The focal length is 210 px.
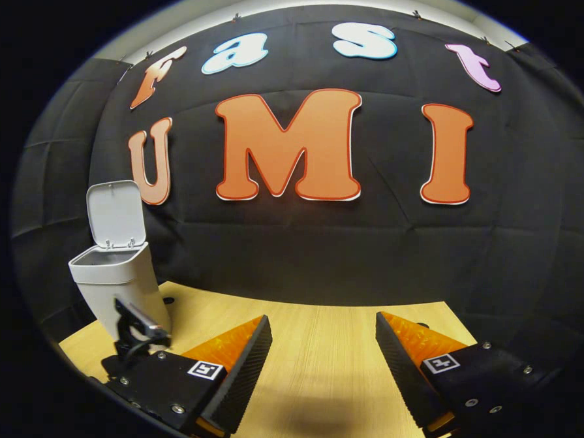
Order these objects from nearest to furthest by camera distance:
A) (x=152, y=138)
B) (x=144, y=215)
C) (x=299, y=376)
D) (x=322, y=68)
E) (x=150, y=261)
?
(x=299, y=376)
(x=322, y=68)
(x=150, y=261)
(x=152, y=138)
(x=144, y=215)

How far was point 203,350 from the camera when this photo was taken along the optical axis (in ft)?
0.290

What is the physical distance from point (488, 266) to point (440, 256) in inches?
8.10

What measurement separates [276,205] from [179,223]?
1.104ft

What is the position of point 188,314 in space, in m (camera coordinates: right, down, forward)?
(-0.339, 0.335, 0.538)

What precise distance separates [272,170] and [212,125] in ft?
0.761

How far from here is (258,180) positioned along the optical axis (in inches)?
19.20

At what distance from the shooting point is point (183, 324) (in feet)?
1.593

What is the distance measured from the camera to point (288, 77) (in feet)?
1.344

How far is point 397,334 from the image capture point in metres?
0.095

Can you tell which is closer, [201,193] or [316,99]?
[316,99]

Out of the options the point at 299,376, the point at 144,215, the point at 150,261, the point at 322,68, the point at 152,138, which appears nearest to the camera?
the point at 299,376

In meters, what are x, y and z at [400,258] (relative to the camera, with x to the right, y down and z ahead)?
(0.275, 0.113, 0.468)

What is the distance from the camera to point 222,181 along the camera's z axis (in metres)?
0.511

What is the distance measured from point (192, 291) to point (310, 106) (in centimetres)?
77.6

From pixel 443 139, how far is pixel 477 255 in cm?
37.8

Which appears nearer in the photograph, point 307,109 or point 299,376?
point 299,376

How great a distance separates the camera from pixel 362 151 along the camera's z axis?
0.417 meters

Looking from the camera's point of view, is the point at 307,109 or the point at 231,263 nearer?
the point at 307,109

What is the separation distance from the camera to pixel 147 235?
65.5 cm

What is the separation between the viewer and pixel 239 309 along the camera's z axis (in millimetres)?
579

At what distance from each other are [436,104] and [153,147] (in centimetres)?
82.9

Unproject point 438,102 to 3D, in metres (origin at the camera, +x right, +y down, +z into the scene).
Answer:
(0.346, -0.334, 0.337)
